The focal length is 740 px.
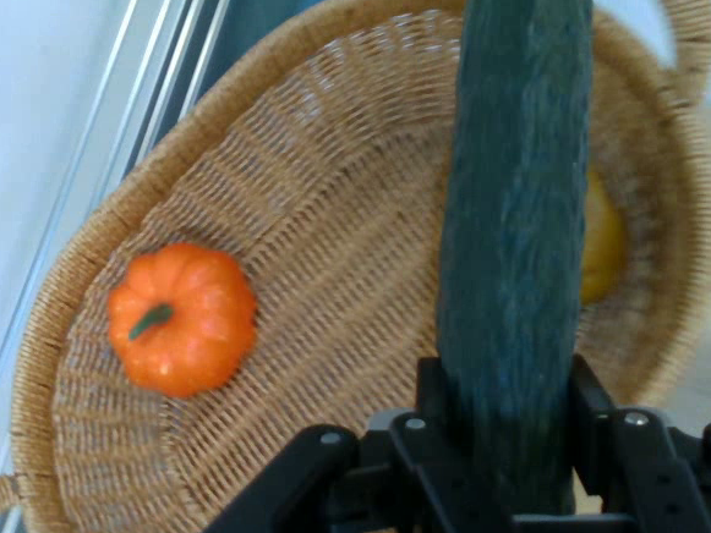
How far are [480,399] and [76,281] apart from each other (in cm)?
30.3

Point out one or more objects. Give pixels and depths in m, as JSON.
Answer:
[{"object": "cucumber", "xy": [515, 196], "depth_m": 0.159}, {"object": "small orange pumpkin", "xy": [180, 317], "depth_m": 0.382}, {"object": "basket", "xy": [339, 124], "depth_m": 0.420}, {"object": "yellow-brown fruit", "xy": [602, 240], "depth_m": 0.321}]

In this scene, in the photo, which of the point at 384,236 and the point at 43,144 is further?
the point at 43,144

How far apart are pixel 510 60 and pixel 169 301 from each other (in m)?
0.264

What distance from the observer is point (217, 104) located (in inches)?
15.25

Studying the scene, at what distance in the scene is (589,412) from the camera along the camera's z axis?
0.145m

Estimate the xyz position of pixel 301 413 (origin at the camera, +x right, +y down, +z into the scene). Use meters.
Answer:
(-0.029, 0.080, 0.403)

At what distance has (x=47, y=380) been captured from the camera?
400 millimetres

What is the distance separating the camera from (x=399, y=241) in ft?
1.330

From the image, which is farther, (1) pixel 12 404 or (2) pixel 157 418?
(2) pixel 157 418

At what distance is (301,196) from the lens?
0.428 meters

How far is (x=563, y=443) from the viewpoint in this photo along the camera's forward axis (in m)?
0.158

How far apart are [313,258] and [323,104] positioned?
0.284ft

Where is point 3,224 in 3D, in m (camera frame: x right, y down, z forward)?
(-0.245, -0.029, 0.523)

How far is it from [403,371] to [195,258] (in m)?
0.125

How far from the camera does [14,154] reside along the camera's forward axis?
0.534 meters

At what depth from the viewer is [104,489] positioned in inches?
15.97

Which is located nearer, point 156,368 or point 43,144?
point 156,368
